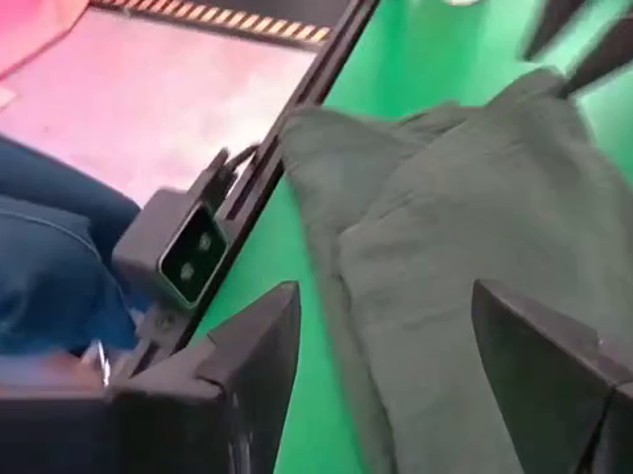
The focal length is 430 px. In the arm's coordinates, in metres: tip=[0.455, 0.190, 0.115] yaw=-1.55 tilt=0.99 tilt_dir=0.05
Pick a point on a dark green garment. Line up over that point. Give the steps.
Dark green garment: at (459, 195)
Where the gripper would land: (375, 419)
Offset right in the image ≈ 0.057 m
Offset up in the image ≈ 0.131 m
Image right, in the arm's axes = (cos(yaw), sin(yaw)) = (cos(-1.55), sin(-1.55)) = (0.021, -1.000)
Image up, in the arm's axes = (-sin(yaw), cos(yaw)) = (1.000, 0.021)
Move = offset right × image right + offset up × image up = 0.057 × (0.021, -1.000) + 0.131 × (1.000, 0.021) = (0.132, -0.054) m
New position = tip + move = (0.455, 0.190) + (0.132, -0.054) = (0.587, 0.136) m
Distance to move = √(0.132² + (-0.054)²) = 0.143 m
Lined up to begin with (within 0.02 m)? 0.143 ≥ 0.02, so no
